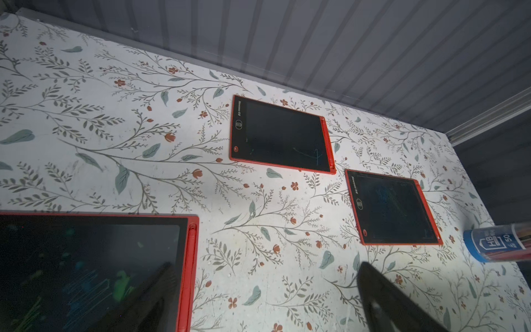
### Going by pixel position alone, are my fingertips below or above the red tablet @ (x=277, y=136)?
below

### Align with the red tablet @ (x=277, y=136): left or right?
right

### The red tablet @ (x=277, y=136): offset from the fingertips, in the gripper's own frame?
1.0 inches to the right, 1.4 inches down, 11.8 inches forward

